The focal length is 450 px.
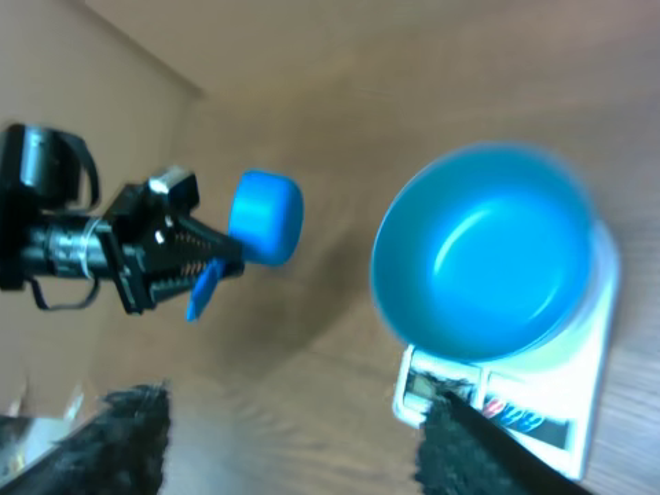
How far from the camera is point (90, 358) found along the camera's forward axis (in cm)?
90.7

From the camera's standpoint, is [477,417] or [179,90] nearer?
[477,417]

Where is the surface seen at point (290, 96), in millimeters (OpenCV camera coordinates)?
(-66, -253, 743)

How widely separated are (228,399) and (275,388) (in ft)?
0.29

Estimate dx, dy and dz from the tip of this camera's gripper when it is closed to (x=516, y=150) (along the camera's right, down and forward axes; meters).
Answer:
(0.141, -0.105, 0.236)

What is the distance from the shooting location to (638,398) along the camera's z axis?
0.33 metres

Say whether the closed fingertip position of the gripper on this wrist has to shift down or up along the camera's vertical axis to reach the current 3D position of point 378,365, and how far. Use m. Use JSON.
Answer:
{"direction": "down", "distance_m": 0.087}

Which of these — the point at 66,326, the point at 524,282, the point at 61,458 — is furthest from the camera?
the point at 66,326

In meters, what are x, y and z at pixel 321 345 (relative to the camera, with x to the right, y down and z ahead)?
(-0.011, 0.115, 0.523)

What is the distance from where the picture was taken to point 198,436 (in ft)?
1.99

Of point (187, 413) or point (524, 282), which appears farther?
point (187, 413)

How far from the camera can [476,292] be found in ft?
1.28

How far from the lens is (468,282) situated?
0.40 metres

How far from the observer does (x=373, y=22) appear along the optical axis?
0.63 m

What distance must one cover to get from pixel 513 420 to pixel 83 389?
849mm

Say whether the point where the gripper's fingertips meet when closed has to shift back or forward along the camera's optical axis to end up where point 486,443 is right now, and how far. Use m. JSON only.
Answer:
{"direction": "back", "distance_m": 0.024}

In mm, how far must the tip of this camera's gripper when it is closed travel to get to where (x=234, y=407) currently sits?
532

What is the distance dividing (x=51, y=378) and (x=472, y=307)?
33.73 inches

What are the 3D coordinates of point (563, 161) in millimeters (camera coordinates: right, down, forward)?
(211, -78, 417)

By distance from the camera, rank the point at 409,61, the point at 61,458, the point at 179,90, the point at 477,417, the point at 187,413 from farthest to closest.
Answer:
1. the point at 179,90
2. the point at 187,413
3. the point at 409,61
4. the point at 477,417
5. the point at 61,458

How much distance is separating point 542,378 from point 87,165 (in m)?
0.42

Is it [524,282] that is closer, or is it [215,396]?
[524,282]

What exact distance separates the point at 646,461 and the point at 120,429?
36.5cm

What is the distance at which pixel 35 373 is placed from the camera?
32.95 inches

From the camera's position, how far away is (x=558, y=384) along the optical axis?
34.1 cm

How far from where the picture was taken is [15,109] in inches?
29.99

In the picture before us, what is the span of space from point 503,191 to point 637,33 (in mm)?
198
